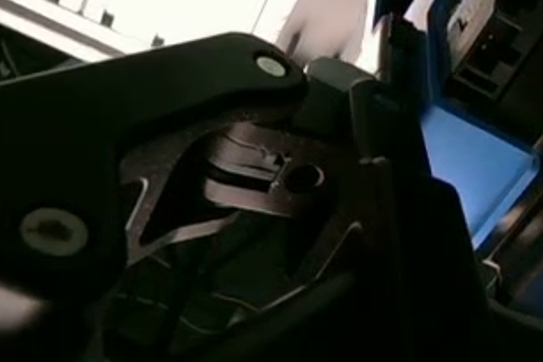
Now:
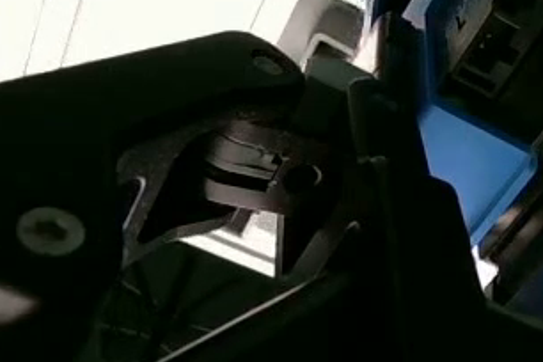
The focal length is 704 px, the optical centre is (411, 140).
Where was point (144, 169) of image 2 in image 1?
on the gripper
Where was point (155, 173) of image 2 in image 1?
on the gripper
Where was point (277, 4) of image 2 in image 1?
out of view
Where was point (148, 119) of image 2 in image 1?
on the gripper
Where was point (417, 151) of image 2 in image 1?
on the gripper
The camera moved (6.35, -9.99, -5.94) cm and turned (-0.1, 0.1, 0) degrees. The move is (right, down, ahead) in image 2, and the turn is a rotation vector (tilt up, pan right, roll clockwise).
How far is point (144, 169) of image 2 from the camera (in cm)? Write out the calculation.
In image 1: it moves with the camera, so can't triangulate
Estimated depth ≈ 8.9 cm
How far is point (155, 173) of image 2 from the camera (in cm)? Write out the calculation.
In image 1: it moves with the camera, so can't triangulate
Estimated depth ≈ 9.2 cm
